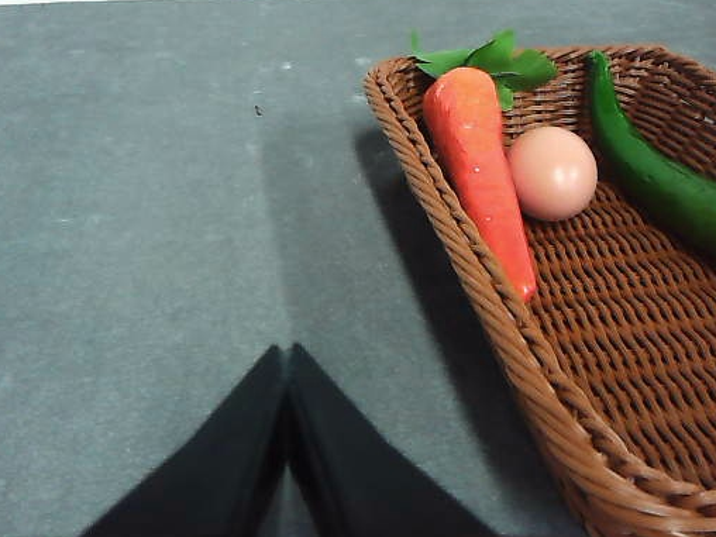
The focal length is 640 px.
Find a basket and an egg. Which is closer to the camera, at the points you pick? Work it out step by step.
Basket: pixel (488, 293), depth ≈ 21.6 cm
Egg: pixel (554, 171), depth ≈ 31.6 cm
Depths: 21.6 < 31.6
Answer: basket
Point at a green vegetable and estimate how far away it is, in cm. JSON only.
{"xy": [657, 171], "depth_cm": 33.2}
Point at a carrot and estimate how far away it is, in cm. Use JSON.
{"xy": [481, 171], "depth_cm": 31.3}
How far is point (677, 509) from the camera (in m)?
0.154
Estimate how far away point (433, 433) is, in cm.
24.7
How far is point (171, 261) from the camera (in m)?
0.334
